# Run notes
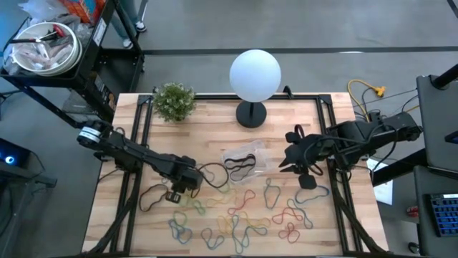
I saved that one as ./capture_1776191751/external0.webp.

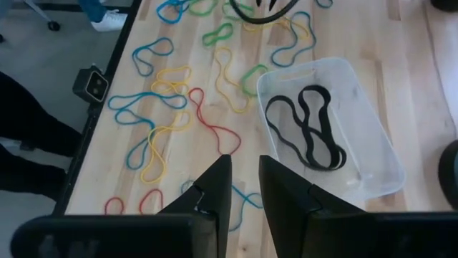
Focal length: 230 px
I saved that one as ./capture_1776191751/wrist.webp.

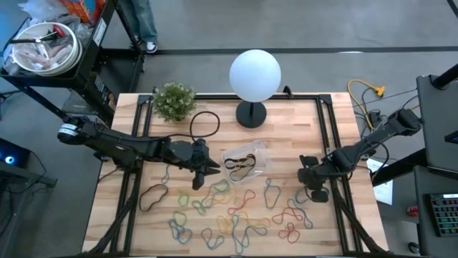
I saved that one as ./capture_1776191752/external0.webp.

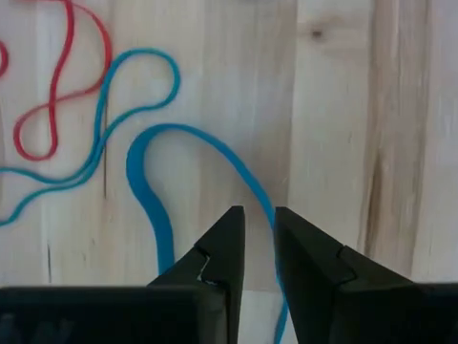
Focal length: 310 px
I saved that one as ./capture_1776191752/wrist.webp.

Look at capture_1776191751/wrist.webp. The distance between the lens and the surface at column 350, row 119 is 38.3cm.
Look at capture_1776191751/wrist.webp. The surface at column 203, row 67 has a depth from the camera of 44.0cm.
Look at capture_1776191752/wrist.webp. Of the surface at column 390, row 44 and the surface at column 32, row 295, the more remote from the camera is the surface at column 390, row 44.
